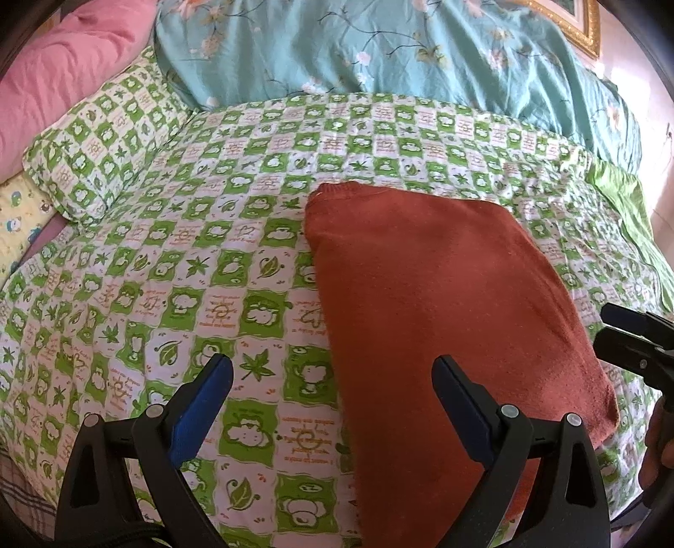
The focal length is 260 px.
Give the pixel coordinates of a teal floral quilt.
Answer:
[379,50]

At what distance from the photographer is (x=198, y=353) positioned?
0.189m

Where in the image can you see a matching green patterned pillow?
(100,143)

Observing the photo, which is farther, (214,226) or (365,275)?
(214,226)

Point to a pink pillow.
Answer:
(63, 71)

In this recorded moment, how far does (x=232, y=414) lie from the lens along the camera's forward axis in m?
0.160

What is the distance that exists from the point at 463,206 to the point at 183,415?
0.959ft

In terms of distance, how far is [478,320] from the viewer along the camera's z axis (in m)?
0.164

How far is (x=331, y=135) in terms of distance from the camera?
0.375 metres

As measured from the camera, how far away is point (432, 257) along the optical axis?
201 mm

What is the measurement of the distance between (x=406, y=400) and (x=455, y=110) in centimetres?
52.4

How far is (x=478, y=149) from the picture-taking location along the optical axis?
15.16 inches

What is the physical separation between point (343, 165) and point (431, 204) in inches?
6.58

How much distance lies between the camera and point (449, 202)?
9.90 inches

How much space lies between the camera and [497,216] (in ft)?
0.799

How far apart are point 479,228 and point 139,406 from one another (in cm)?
35.0

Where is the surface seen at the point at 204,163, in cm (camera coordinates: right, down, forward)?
(-21.2, -19.8, 36.2)

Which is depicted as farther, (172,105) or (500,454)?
(172,105)

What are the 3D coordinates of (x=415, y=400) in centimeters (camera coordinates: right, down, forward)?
(5.0, 6.9, 13.7)

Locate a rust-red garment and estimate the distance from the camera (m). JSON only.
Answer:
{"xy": [438, 304], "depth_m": 0.173}

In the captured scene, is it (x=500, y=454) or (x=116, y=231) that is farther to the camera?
(x=116, y=231)

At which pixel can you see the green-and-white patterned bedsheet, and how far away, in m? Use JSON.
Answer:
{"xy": [202, 261], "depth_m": 0.248}
